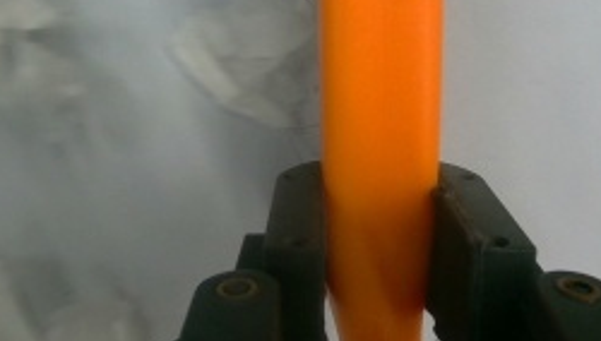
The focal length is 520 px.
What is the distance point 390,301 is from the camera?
0.094 metres

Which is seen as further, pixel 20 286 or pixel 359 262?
pixel 20 286

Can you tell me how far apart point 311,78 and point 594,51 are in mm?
107

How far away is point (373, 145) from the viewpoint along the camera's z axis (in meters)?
0.090

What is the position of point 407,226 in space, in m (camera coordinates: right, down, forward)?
(0.019, 0.010, 0.093)

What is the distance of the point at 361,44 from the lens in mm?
88

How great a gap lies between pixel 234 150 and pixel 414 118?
81mm

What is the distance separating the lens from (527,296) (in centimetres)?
7.2

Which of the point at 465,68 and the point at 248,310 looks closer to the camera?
the point at 248,310

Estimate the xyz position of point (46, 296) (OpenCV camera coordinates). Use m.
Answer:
(-0.071, 0.035, 0.150)

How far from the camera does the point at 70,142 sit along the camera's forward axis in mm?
153

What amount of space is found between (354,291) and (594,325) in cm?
4.3

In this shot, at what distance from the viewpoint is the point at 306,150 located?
16.5cm

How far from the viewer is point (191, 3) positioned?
0.160m

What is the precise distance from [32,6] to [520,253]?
146mm

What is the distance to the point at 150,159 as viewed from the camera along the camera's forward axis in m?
0.156

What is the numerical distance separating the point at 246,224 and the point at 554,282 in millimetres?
104

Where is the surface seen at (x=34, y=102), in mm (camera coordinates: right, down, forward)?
(-75, -19, 151)

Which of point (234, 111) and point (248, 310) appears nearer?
point (248, 310)

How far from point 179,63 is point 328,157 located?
8.1 centimetres

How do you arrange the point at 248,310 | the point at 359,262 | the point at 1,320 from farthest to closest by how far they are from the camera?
the point at 1,320 > the point at 359,262 > the point at 248,310

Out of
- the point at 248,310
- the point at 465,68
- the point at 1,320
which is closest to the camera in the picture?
the point at 248,310

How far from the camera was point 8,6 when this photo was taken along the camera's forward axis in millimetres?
151
